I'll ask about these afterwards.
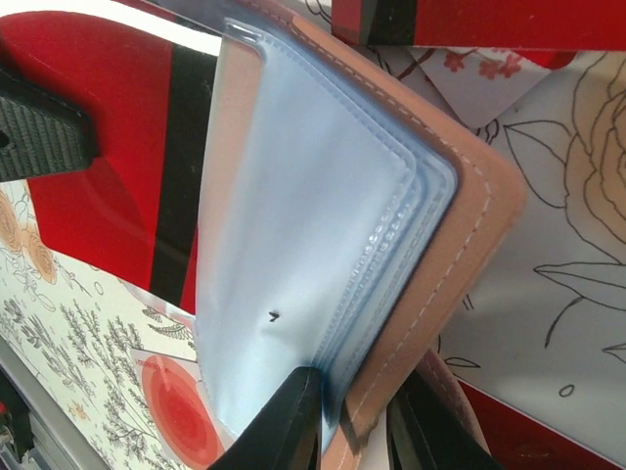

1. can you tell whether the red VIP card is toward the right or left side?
right
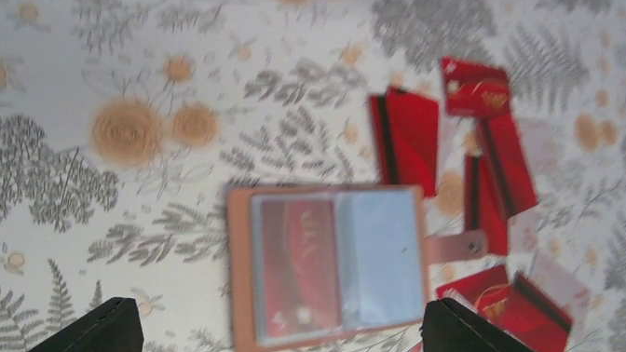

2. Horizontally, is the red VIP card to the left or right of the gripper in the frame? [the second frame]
right
